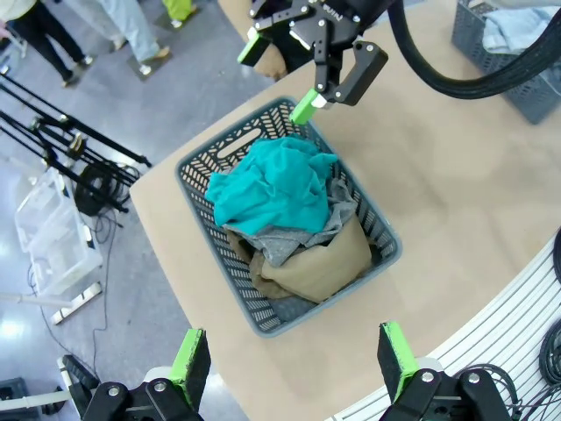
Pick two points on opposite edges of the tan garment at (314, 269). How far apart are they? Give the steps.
Physical size ~ 13.8 cm
Opposite edges: (282, 286), (368, 243)
Size in pixels = sqrt((368 - 282)**2 + (286 - 243)**2) = 96 px
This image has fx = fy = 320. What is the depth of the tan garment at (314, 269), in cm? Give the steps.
Distance from the camera = focal length * physical size / size in pixels = 320 * 13.8 / 96 = 46.0 cm
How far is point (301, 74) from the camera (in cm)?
63.1
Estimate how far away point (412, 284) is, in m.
0.48
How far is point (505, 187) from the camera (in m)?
0.48
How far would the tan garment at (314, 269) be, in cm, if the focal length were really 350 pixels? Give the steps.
Distance from the camera = focal length * physical size / size in pixels = 350 * 13.8 / 96 = 50.3 cm
